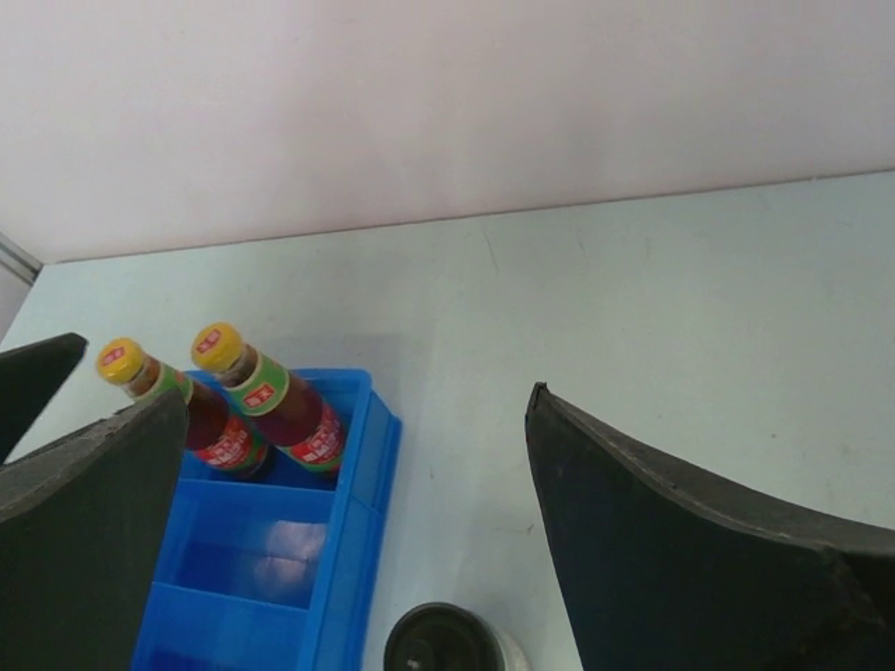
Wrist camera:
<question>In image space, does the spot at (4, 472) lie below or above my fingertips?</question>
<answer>In the photo, the spot at (4, 472) is below the fingertips.</answer>
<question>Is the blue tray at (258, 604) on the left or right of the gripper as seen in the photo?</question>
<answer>Left for the blue tray.</answer>
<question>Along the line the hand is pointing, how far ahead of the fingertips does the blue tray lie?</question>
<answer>Something like 0.038 meters.</answer>
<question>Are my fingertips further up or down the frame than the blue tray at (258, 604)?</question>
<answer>In the frame, the fingertips appear further up.</answer>
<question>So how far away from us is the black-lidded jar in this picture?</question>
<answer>Close to 0.317 meters.</answer>
